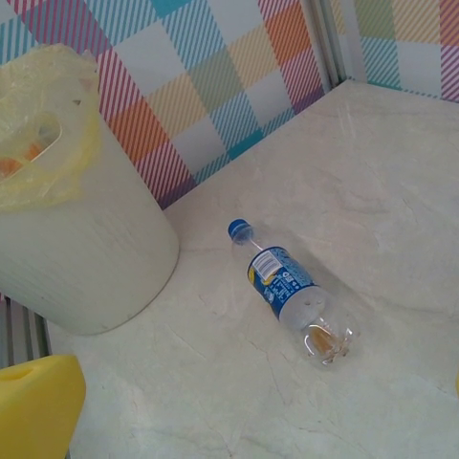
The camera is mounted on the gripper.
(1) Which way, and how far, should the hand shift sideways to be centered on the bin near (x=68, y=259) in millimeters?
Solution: From here, 224 millimeters to the left.
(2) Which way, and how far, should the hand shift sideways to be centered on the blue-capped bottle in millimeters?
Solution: From here, 22 millimeters to the right.
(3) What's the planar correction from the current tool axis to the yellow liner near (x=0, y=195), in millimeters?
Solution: It's 243 millimeters to the left and 49 millimeters down in the gripper's frame.
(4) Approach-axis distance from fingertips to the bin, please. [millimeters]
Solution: Roughly 297 millimeters ahead of the tips.
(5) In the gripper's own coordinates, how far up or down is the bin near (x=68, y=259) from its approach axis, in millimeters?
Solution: The up/down offset of the bin near (x=68, y=259) from the tool axis, in the gripper frame, is 144 millimeters down.
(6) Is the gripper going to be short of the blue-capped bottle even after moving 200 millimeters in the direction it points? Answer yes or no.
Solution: yes
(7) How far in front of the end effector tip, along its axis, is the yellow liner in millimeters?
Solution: 251 millimeters.
